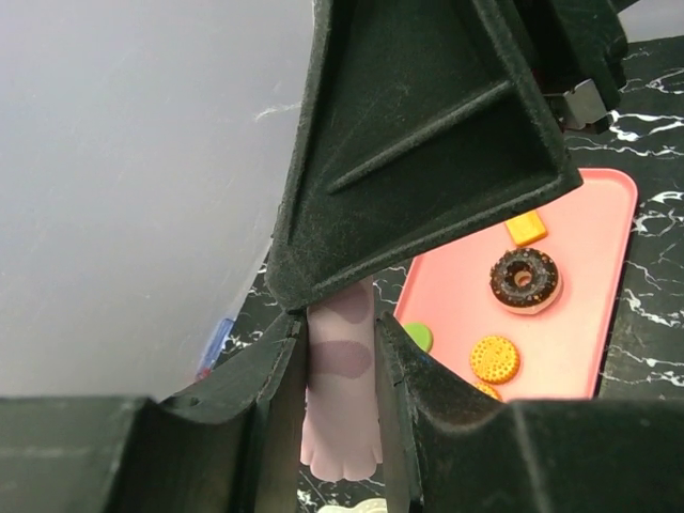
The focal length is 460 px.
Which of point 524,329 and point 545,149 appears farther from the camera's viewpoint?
point 524,329

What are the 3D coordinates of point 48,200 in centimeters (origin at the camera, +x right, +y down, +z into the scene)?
(-33.8, -6.5, 53.3)

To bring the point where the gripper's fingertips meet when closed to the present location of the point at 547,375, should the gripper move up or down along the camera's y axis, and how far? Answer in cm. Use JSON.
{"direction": "down", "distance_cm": 9.4}

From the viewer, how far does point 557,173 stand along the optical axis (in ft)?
0.305

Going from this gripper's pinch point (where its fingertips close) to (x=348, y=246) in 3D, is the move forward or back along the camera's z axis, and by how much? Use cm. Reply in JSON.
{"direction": "back", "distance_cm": 3.3}

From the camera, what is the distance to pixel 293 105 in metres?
0.759

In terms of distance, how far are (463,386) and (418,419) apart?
21 millimetres

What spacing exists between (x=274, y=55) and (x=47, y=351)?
1.713ft

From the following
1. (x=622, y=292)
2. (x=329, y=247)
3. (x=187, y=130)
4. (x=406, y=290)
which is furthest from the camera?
(x=187, y=130)

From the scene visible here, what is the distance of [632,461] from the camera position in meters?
0.030

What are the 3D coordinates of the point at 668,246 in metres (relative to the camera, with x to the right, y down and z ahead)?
(0.310, -0.010, 0.429)

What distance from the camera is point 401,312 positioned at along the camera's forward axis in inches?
21.47

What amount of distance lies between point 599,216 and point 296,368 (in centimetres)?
46.6

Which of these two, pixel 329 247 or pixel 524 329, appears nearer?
pixel 329 247

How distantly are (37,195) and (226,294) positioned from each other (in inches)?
11.12

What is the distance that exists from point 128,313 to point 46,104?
0.268m

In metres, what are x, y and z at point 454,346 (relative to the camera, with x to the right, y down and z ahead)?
(0.122, 0.097, 0.495)

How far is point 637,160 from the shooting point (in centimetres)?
48.3

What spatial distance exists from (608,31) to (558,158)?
3.2 cm

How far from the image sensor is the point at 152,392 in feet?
2.129

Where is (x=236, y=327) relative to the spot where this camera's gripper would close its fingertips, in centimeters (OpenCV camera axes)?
(-15.8, 8.8, 54.9)

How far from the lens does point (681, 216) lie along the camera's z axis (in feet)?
1.428

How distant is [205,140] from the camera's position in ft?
2.166

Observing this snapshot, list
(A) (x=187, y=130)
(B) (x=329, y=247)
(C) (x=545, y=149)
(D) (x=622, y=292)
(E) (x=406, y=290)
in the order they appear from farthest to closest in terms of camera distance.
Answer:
1. (A) (x=187, y=130)
2. (E) (x=406, y=290)
3. (D) (x=622, y=292)
4. (B) (x=329, y=247)
5. (C) (x=545, y=149)

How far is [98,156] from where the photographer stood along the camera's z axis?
1.853 feet

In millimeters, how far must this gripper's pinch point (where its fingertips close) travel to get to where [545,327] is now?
369

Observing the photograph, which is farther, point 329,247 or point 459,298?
point 459,298
